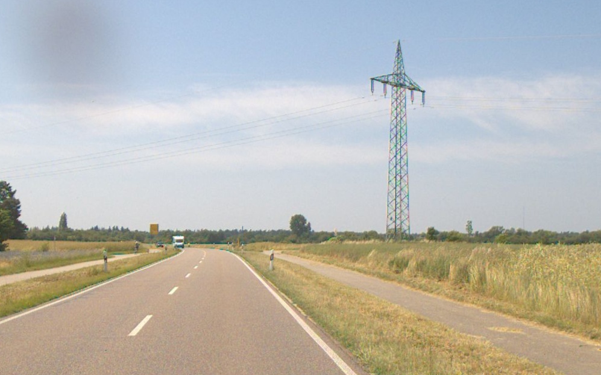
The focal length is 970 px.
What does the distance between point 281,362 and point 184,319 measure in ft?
21.8

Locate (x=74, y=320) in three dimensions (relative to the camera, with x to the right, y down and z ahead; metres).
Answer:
(-4.36, 2.44, 18.46)

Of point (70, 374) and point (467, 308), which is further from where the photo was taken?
point (467, 308)

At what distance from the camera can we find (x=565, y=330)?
67.4ft

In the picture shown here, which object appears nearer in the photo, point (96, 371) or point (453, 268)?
point (96, 371)

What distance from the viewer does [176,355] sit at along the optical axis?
12729 mm

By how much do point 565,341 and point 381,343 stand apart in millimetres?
6122

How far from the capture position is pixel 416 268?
42.8m

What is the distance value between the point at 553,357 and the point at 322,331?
12.3 ft

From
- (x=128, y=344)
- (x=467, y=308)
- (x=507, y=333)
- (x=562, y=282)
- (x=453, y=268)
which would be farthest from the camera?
(x=453, y=268)

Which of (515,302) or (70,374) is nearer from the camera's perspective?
(70,374)

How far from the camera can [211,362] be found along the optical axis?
39.6 feet

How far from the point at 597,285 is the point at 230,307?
8126 millimetres

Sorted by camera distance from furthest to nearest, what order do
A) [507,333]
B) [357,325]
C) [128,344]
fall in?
[507,333] → [357,325] → [128,344]

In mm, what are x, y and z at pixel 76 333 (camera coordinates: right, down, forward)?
(-3660, 2282, 15633)

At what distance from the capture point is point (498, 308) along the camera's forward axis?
2563cm

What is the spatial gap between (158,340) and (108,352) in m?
1.60

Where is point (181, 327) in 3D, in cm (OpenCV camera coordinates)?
(-209, 234, 1695)

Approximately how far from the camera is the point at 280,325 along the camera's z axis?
17.3 meters

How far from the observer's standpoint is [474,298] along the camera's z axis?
28.4 m

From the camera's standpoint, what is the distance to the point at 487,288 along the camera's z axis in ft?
98.6

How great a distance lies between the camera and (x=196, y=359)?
1240 centimetres

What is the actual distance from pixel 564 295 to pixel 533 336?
15.0 feet
